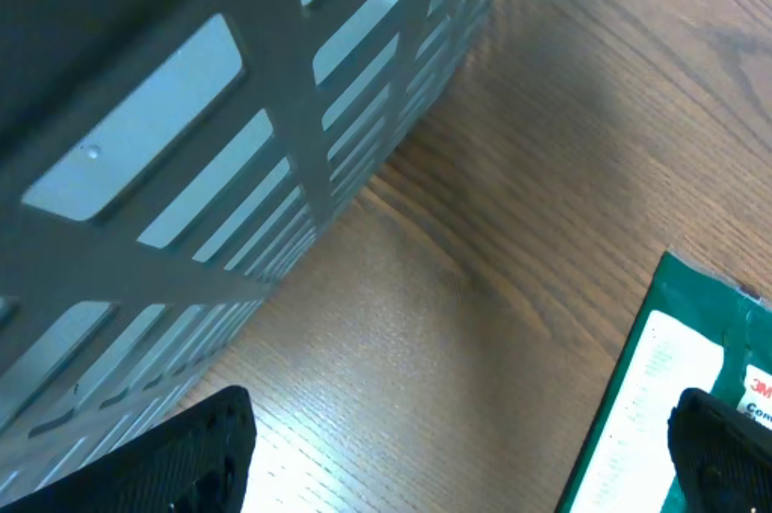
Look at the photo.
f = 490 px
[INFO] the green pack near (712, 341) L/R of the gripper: Right
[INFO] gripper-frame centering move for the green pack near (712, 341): Right 15.9 centimetres, down 11.7 centimetres
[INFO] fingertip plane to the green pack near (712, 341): 17.6 centimetres
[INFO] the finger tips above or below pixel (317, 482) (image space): Above
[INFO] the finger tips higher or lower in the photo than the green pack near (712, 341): Lower
